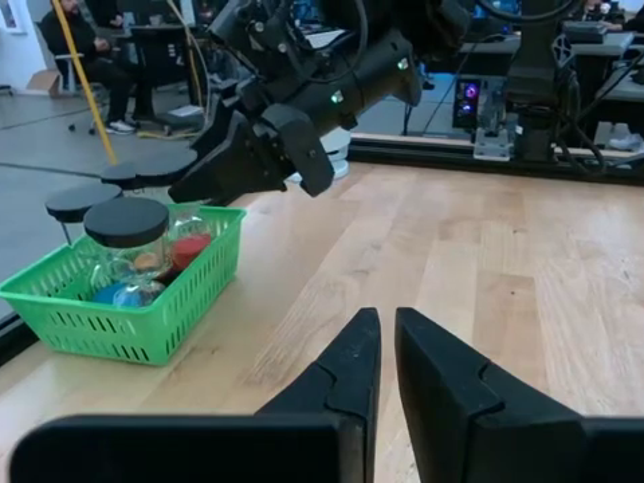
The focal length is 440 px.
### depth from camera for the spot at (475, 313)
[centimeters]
33.0 cm.

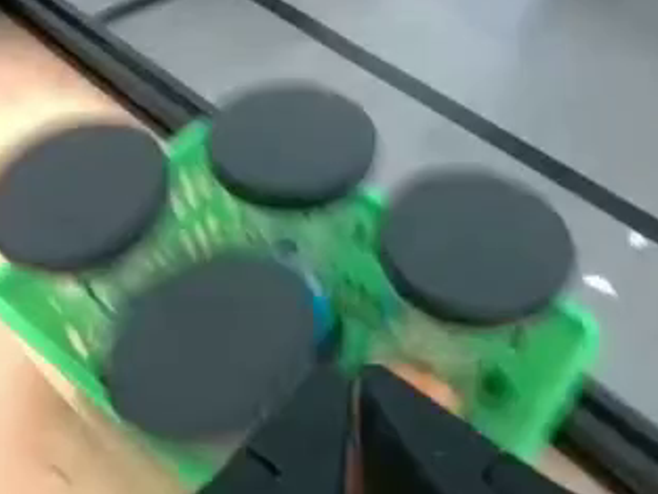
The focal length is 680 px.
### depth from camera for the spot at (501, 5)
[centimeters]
206.8 cm.

